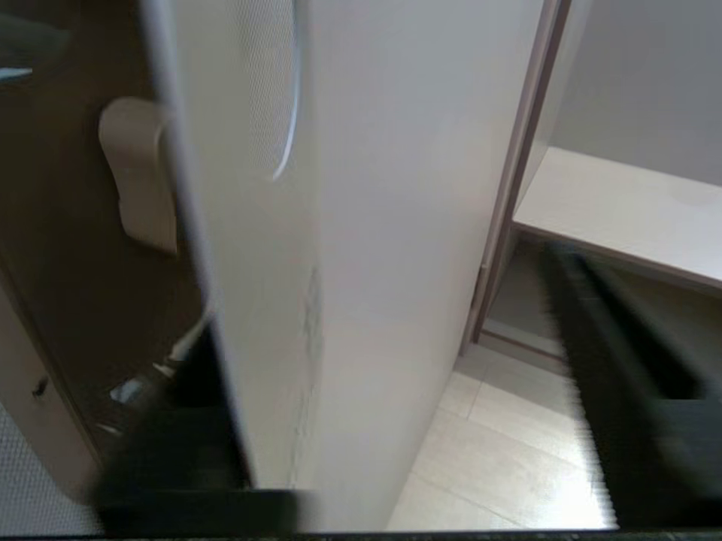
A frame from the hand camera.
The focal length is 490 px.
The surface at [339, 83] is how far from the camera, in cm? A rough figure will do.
26
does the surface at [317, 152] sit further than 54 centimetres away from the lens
Nope
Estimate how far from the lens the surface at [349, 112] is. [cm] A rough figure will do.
28
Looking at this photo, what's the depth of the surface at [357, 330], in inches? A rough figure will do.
17
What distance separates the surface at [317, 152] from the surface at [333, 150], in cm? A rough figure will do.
2
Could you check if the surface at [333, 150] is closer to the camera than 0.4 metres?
Yep
